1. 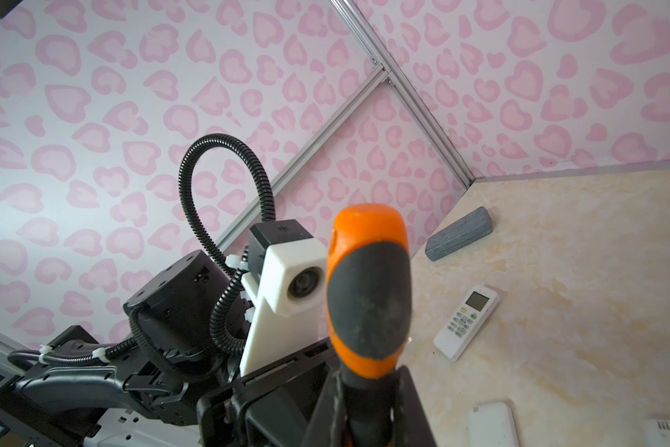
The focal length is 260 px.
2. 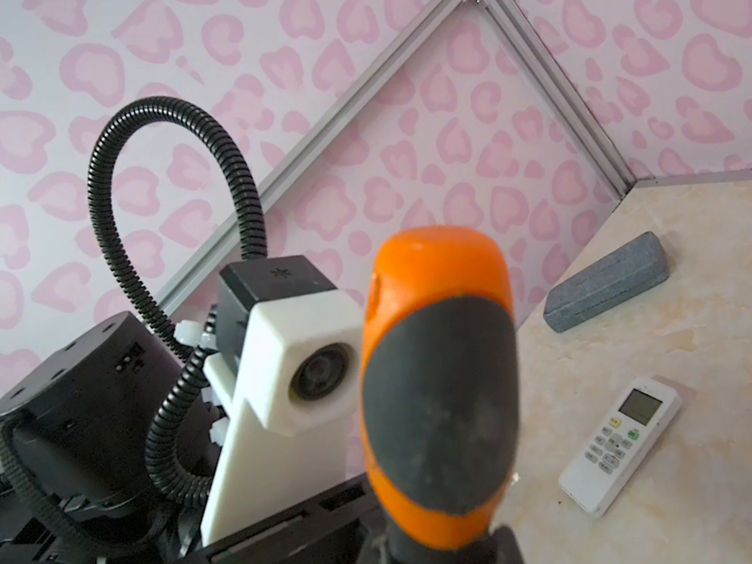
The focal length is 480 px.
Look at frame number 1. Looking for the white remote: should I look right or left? Right.
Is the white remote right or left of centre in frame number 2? Right.
